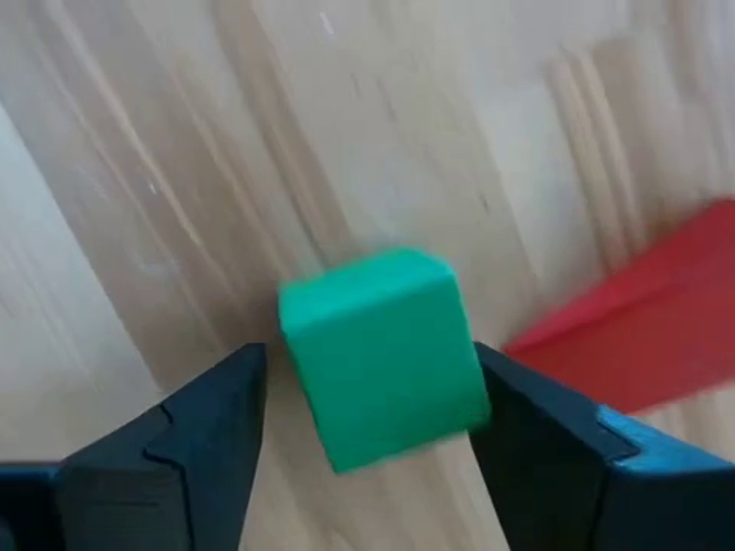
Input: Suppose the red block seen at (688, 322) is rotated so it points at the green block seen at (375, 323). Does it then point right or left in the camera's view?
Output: left
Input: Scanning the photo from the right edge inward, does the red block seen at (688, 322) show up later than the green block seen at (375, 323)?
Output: no
